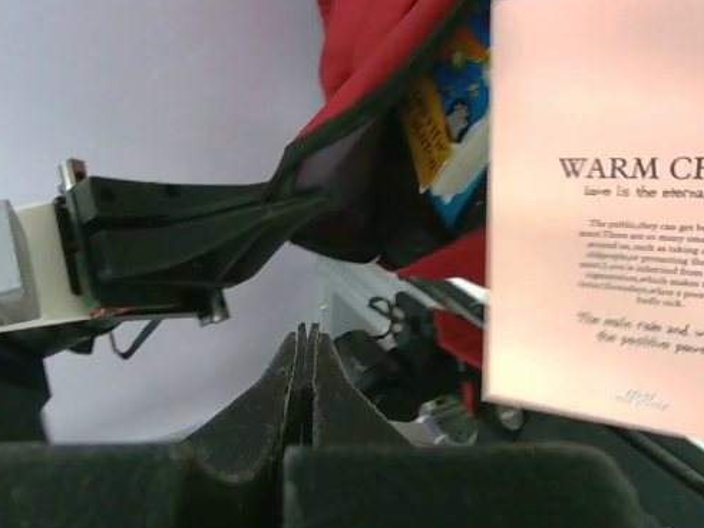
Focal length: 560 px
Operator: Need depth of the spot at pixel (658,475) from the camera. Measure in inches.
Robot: 16.3
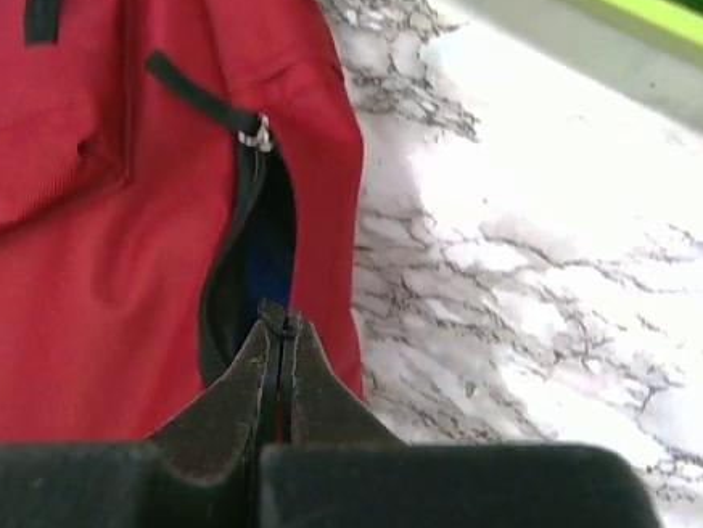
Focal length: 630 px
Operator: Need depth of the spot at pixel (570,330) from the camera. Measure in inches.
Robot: 11.6
